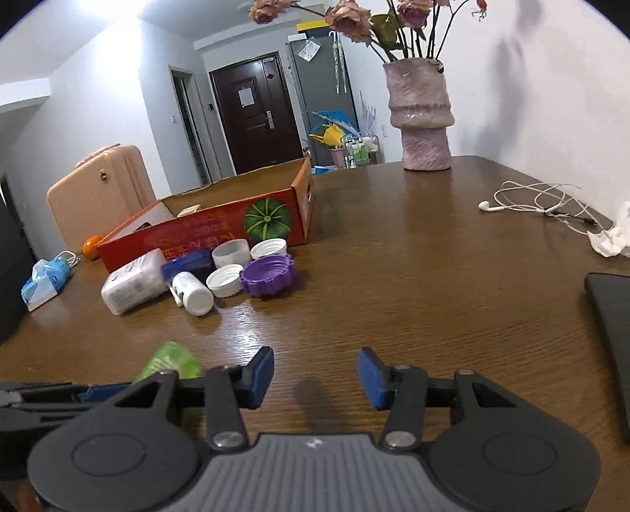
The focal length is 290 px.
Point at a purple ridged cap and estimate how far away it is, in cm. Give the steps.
Position in the image: (256, 283)
Edge pixels: (241, 282), (295, 269)
Apparent span = sqrt((295 - 241)^2 + (282 - 269)^2) = 56 px
Physical span: about 5.1 cm
Depth = focal length * physical span / apparent span = 290 * 5.1 / 56 = 26.4 cm
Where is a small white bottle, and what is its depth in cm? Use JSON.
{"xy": [197, 299], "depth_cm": 25.7}
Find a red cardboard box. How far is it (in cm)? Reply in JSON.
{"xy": [265, 203], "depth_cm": 32.0}
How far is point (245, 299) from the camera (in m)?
0.277
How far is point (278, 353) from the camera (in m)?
0.207
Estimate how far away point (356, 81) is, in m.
2.123
